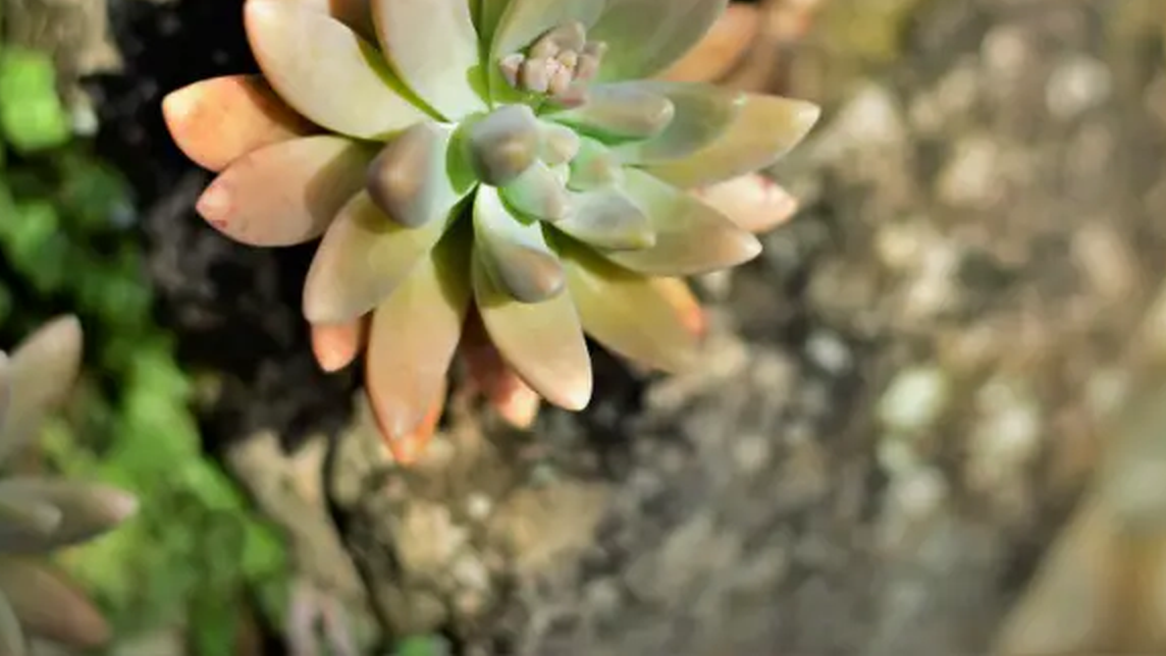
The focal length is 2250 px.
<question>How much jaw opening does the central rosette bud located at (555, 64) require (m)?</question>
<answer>Best guess: 0.012 m.</answer>
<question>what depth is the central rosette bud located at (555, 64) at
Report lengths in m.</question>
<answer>The camera is 0.257 m from the central rosette bud located at (555, 64).</answer>
